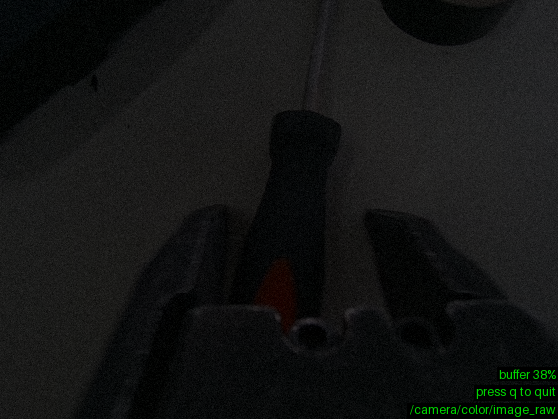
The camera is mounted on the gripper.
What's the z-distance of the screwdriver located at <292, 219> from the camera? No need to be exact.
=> Estimated at 95 millimetres.
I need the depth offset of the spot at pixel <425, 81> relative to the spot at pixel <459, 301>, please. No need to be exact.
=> It's 58 millimetres deeper.
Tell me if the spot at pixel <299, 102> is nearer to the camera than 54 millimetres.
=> nope
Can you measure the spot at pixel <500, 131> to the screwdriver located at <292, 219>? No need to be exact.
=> The distance is about 80 millimetres.
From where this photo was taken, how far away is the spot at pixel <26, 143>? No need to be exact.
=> About 118 millimetres.
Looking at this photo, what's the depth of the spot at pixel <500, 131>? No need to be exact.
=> Depth: 116 millimetres.
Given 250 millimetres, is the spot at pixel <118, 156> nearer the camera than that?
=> yep
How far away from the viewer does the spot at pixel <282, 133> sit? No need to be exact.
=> Roughly 105 millimetres.
